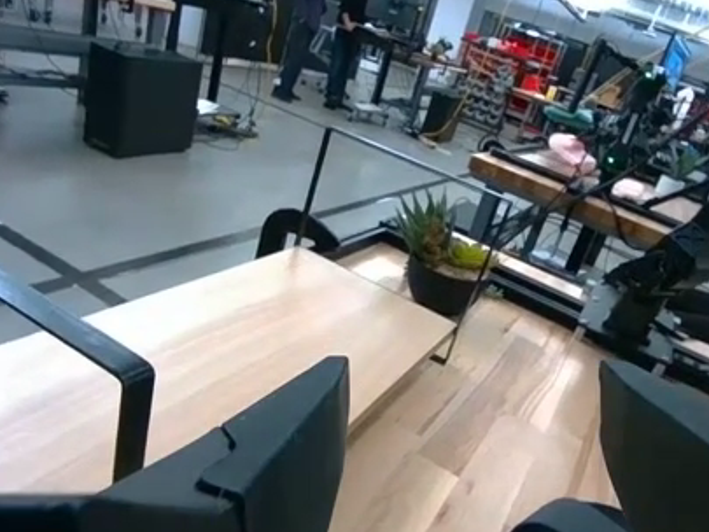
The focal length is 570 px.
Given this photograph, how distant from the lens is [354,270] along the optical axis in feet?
2.38

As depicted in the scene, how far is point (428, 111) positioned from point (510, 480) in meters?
4.89

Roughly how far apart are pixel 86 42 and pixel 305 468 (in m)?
3.93

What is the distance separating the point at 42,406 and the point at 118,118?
3.38m

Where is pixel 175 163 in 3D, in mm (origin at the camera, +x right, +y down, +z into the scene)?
(-1063, -617, 3630)

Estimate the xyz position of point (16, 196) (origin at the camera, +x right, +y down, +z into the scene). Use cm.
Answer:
(-146.0, -29.9, 269.4)

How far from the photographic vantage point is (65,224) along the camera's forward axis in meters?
2.56

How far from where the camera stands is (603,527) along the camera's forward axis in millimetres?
319

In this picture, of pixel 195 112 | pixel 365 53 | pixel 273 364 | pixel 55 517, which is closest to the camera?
pixel 55 517

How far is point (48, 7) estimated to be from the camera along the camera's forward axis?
3.64m

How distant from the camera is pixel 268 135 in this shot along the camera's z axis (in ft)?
15.76

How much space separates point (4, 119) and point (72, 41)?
596 mm

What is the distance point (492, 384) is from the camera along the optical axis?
0.56 meters

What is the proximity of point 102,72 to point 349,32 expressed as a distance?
2308 millimetres

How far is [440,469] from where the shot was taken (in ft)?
1.40

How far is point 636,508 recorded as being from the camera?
82 mm

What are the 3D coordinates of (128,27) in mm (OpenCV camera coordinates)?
(-1402, -1503, 3835)

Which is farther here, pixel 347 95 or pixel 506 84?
pixel 347 95

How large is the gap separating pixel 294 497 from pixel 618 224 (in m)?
1.80

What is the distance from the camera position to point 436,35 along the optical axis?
194.71 inches

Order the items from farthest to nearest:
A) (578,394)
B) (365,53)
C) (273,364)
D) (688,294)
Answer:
(365,53) → (688,294) → (578,394) → (273,364)

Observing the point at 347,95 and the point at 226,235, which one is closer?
the point at 226,235

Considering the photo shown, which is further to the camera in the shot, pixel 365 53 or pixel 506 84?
pixel 365 53
